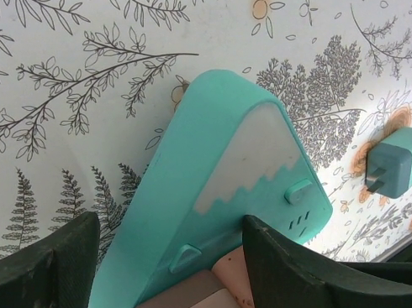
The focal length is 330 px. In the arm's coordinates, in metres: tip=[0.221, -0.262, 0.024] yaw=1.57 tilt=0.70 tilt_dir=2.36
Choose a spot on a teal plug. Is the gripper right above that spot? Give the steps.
Teal plug: at (398, 161)
Spot straight below the gripper: (168, 219)
Error right in the image ≈ 0.201 m
Error up in the image ≈ -0.010 m (measured parallel to the ground, though from here the point appears above the landing spot)
Image right, in the arm's axes = (cos(yaw), sin(yaw)) = (cos(1.57), sin(1.57)) = (0.001, 1.000)
Image up, in the arm's axes = (-sin(yaw), cos(yaw)) = (-1.000, 0.001)
Move = error right × image right + error up × image up = 0.201 × (0.001, 1.000) + (-0.010) × (-1.000, 0.001) = (0.010, 0.201) m
Goal = tip + move = (0.221, -0.262) + (0.010, 0.201) = (0.231, -0.061) m
Distance to move = √(0.010² + 0.201²) = 0.201 m
Lined up (within 0.02 m)? 0.201 ≥ 0.02, so no
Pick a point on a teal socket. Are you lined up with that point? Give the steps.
Teal socket: at (236, 170)
Spot straight below the gripper: (168, 219)
Error right in the image ≈ 0.017 m
Error up in the image ≈ 0.028 m
Image right, in the arm's axes = (cos(yaw), sin(yaw)) = (cos(1.57), sin(1.57)) = (0.001, 1.000)
Image up, in the arm's axes = (-sin(yaw), cos(yaw)) = (-1.000, 0.001)
Move = error right × image right + error up × image up = 0.017 × (0.001, 1.000) + 0.028 × (-1.000, 0.001) = (-0.028, 0.017) m
Goal = tip + move = (0.221, -0.262) + (-0.028, 0.017) = (0.193, -0.245) m
Distance to move = √((-0.028)² + 0.017²) = 0.033 m
Lined up (within 0.02 m)? 0.033 ≥ 0.02, so no
